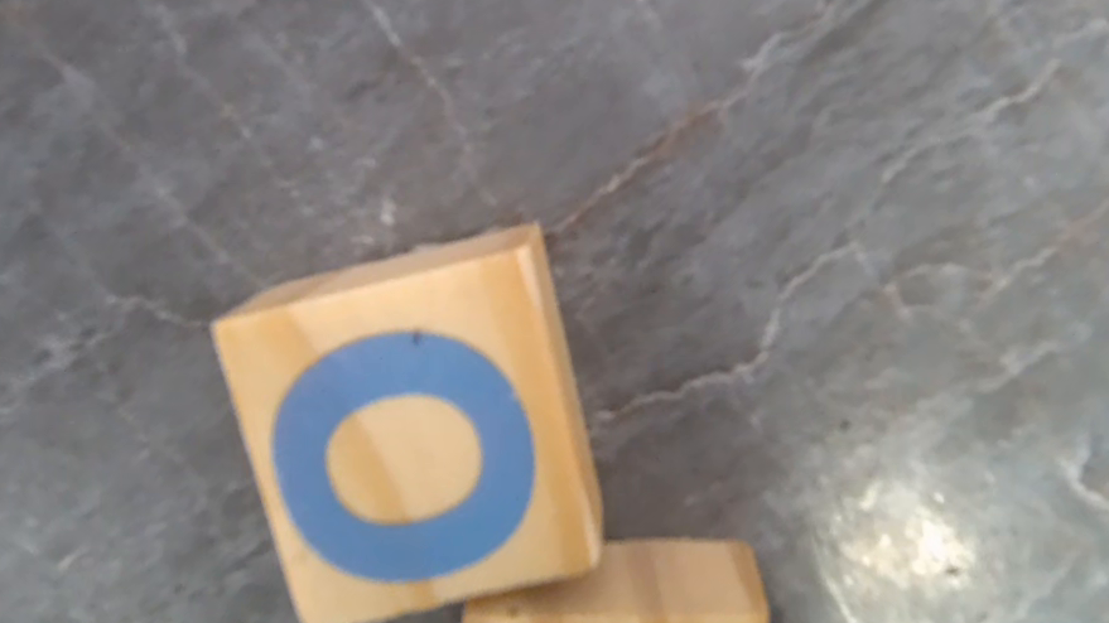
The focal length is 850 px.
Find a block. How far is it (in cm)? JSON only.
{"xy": [403, 377], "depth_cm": 7.8}
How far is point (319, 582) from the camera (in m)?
0.081
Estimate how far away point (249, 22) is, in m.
0.086
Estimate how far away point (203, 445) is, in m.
0.093
